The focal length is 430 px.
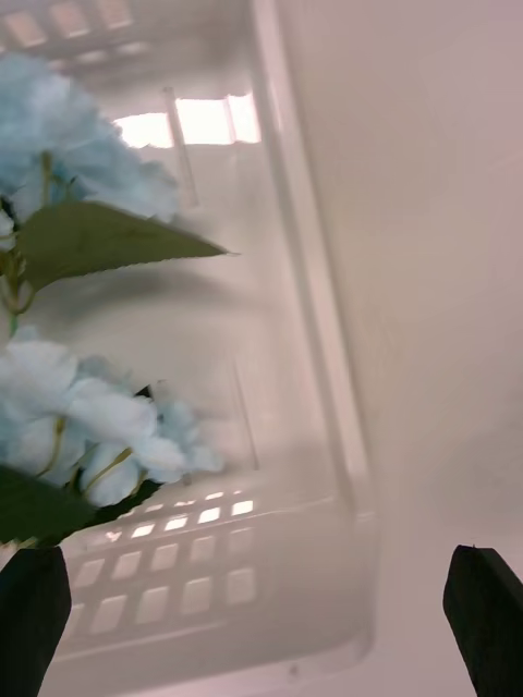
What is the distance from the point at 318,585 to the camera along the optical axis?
225mm

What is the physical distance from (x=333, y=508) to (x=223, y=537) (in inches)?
2.95

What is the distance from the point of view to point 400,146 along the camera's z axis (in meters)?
0.28

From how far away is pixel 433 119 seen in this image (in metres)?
0.28

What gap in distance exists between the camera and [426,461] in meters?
0.31

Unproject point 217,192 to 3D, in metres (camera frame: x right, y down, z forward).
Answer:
(-0.027, -0.101, 0.274)

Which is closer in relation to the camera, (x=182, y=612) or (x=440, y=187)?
(x=182, y=612)

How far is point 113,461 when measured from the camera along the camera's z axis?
0.21 metres

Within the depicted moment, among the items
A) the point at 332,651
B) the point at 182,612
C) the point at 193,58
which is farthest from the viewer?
the point at 193,58

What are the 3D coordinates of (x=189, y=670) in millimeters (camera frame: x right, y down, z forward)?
(-32, 148, 193)

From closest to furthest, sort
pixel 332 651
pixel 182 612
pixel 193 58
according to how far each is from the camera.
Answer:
pixel 332 651 < pixel 182 612 < pixel 193 58

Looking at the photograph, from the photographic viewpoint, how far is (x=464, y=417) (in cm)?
30.4

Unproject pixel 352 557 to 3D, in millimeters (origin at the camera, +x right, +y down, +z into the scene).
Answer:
(53, 118, 240)

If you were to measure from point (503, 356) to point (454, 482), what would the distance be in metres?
0.10

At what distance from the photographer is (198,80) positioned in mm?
266

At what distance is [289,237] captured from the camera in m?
0.28

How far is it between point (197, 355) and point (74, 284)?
92 millimetres

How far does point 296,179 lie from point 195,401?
15.4 cm

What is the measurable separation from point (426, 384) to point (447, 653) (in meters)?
0.21

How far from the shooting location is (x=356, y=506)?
267 millimetres

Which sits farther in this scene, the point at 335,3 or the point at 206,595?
the point at 335,3

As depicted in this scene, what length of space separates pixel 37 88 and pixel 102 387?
0.466 feet
